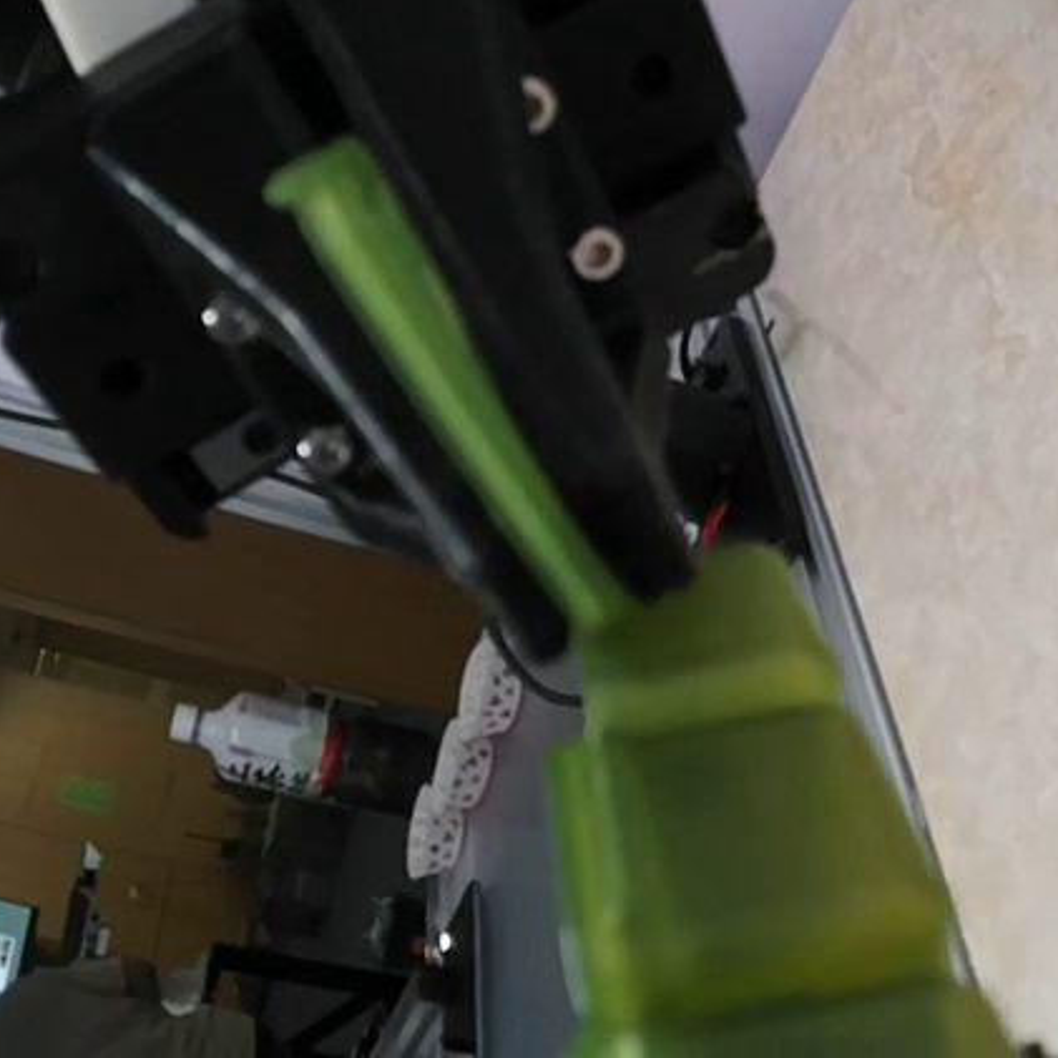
To be horizontally centred in the photo, the white bottle would need to move right.
To sit at the horizontal centre of the frame, the white cap seen at (x=184, y=719) should move right.
